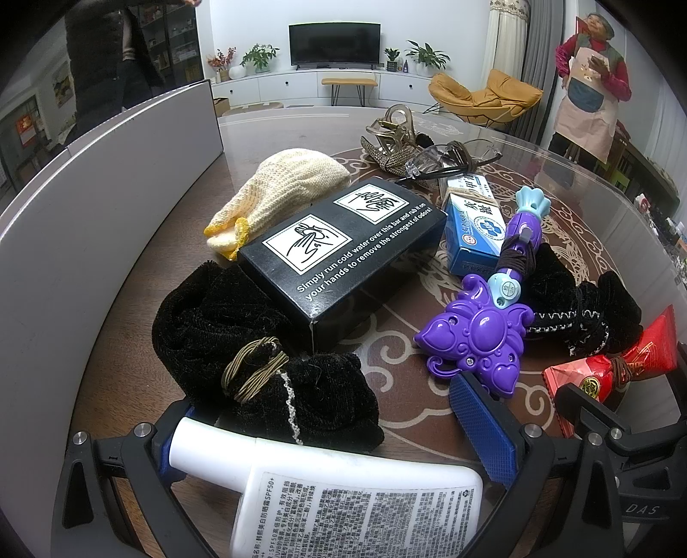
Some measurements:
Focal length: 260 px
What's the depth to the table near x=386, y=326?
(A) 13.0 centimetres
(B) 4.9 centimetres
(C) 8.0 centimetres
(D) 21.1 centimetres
(A)

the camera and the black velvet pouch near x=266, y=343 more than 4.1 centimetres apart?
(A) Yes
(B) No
(A)

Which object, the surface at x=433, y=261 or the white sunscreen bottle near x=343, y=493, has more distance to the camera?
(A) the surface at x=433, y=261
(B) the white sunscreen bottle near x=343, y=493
(A)

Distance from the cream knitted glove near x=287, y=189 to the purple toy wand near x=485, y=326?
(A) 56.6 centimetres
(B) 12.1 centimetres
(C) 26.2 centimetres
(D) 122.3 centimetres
(B)

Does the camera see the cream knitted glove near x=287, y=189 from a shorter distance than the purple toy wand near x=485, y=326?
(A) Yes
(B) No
(B)

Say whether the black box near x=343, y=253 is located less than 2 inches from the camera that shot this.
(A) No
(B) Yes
(A)

